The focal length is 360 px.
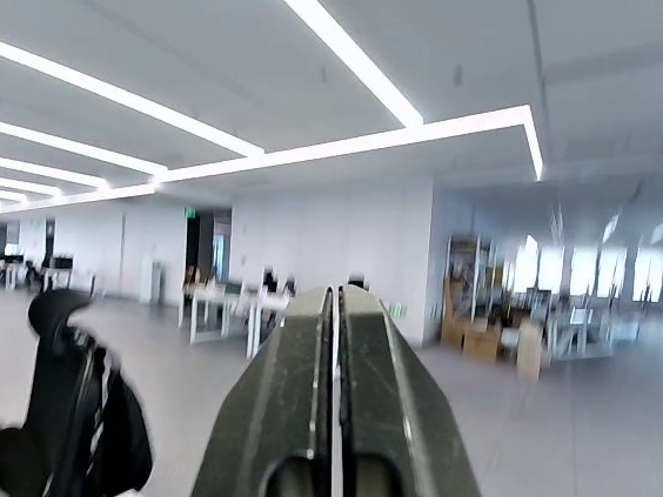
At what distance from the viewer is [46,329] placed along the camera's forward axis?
0.887m

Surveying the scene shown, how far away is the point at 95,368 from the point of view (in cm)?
87.1

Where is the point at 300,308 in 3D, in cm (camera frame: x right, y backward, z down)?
(-0.7, -7.7, 1.3)

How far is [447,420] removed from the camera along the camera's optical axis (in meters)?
0.056

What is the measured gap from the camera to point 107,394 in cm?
91.1

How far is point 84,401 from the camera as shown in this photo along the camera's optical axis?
0.822 m

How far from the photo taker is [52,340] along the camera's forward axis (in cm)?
86.4

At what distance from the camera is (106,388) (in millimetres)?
911

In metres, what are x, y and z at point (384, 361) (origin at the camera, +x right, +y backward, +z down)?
(0.010, -0.062, 0.020)

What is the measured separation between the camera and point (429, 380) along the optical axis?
0.199 feet

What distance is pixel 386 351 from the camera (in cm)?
6.4

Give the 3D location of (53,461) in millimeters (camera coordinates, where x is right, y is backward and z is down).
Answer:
(-647, -804, 495)
